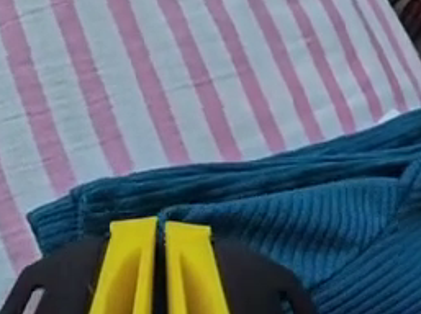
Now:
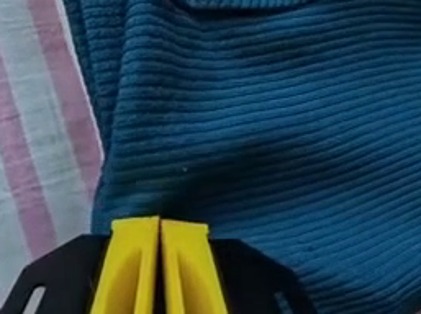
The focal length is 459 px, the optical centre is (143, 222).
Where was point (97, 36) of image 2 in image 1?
out of view
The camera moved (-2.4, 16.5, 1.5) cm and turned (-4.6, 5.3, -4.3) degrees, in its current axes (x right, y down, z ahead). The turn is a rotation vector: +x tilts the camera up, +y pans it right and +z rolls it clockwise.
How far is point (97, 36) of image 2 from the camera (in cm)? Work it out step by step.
In image 1: out of view, so can't triangulate
Estimated depth ~ 21.5 cm
